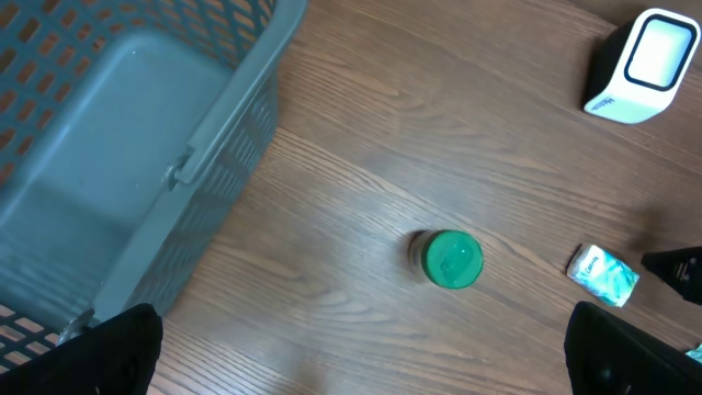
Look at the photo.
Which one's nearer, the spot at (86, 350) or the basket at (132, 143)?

the spot at (86, 350)

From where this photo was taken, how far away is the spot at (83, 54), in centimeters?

approx. 43.2cm

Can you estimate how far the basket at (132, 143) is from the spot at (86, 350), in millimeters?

approx. 466mm

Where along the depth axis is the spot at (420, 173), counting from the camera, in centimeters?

approx. 48.9cm

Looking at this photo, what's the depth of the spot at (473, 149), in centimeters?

approx. 49.9cm

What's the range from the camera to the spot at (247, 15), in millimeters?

approx. 317mm

